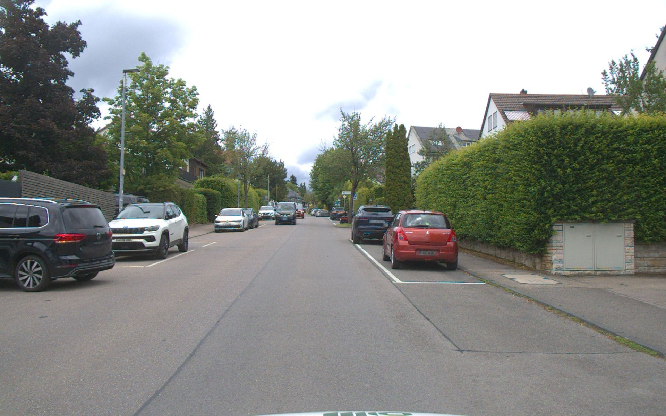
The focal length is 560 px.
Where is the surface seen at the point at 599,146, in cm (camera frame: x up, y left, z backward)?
(132, -620, -1327)

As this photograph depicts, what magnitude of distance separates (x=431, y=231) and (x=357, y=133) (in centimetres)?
3108

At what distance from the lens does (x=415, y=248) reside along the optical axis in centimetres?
1401

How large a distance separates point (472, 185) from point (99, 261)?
39.1 ft

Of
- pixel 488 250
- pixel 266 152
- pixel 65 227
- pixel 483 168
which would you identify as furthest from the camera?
pixel 266 152

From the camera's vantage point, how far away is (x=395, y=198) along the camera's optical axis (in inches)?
1661

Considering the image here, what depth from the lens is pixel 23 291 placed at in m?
10.7

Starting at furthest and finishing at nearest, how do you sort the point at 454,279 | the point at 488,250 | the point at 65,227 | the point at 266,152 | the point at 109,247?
the point at 266,152
the point at 488,250
the point at 454,279
the point at 109,247
the point at 65,227

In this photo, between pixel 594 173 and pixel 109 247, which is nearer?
pixel 109 247

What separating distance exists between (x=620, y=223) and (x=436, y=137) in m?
31.2

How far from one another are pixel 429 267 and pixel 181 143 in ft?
75.3

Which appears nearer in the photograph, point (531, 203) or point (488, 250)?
point (531, 203)

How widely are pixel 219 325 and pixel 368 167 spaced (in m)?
38.0

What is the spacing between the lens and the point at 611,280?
41.5 feet

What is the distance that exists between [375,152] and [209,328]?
1642 inches

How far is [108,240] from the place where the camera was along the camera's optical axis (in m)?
11.1

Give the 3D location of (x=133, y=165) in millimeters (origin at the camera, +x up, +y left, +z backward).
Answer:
(2238, 12220, -33454)

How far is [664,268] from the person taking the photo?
14009 mm

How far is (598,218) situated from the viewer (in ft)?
44.3

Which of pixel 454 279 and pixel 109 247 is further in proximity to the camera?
pixel 454 279

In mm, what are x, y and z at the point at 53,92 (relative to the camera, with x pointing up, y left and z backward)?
(5736, 15274, -30003)

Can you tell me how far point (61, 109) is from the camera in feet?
98.2

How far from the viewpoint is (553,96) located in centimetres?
5349
